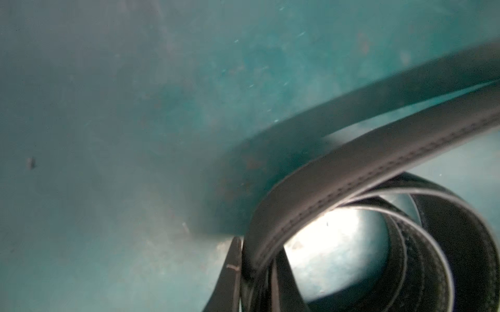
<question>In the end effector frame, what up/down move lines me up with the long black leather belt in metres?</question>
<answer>0.011m down</answer>
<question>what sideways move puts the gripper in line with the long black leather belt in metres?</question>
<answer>0.108m right</answer>
